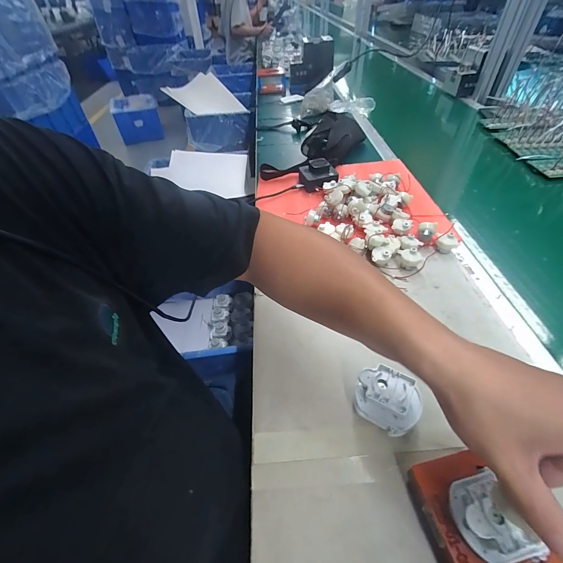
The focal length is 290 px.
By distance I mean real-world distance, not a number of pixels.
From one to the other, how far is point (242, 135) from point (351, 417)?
1.765 m

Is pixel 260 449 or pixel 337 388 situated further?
pixel 337 388

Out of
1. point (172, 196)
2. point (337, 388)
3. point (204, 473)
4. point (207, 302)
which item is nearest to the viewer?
point (172, 196)

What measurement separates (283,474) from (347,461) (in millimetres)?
68

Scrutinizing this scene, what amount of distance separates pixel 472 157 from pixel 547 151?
0.301 metres

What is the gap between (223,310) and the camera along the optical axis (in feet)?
3.207

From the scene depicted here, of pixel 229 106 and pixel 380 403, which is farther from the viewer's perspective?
pixel 229 106

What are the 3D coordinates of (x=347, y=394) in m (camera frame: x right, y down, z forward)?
(0.079, 0.137, 0.354)

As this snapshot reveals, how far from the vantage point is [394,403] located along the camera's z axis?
0.302 meters

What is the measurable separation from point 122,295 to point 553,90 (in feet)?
3.917

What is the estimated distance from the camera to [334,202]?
0.573 m

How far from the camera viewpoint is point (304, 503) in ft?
0.951

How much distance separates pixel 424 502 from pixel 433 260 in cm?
36.6

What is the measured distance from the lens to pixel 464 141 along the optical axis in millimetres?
1174

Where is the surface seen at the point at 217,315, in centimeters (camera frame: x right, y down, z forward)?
(-21.1, 11.2, 96.5)

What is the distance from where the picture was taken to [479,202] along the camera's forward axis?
1025 millimetres

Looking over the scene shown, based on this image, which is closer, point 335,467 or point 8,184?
point 8,184

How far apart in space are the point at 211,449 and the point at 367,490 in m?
0.166

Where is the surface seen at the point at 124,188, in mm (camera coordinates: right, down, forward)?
(-125, -74, 234)

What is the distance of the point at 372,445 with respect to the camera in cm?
31.4

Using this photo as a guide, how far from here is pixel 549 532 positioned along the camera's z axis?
179 millimetres

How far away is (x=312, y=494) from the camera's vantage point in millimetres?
294

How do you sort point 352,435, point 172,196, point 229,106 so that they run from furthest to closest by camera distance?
point 229,106
point 352,435
point 172,196
